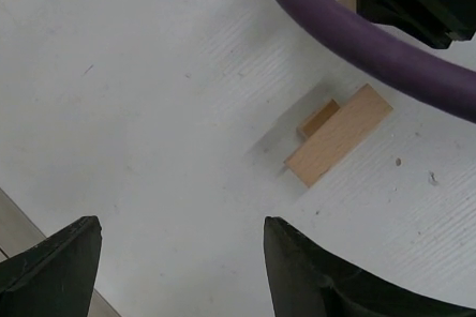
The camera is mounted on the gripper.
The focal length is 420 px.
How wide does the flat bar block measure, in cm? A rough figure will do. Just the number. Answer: 4
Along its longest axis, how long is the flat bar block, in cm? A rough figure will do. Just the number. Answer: 7
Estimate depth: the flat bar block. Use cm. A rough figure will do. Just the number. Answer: 28
